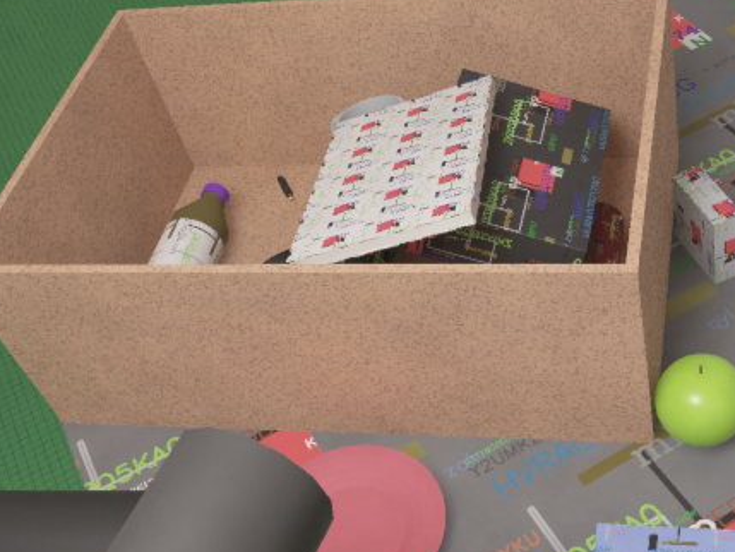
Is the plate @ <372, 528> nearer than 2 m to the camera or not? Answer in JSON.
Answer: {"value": true}
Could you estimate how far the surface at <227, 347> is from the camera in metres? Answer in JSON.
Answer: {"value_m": 1.02}
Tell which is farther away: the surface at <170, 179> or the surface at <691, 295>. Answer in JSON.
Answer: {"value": "surface at <170, 179>"}
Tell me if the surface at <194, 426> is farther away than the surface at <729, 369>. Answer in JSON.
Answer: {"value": true}
